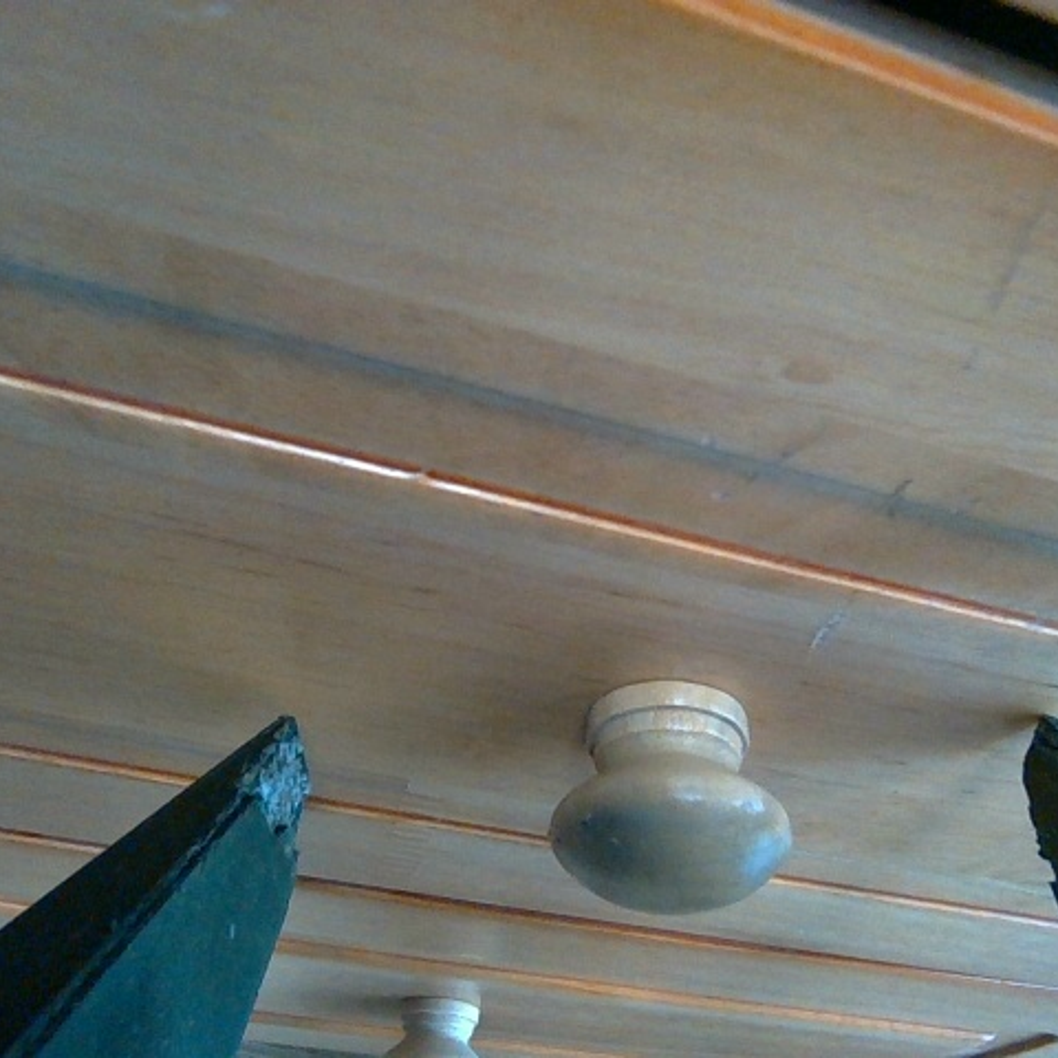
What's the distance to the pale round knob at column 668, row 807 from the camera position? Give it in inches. 3 inches
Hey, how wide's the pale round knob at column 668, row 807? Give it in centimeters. 2 centimeters
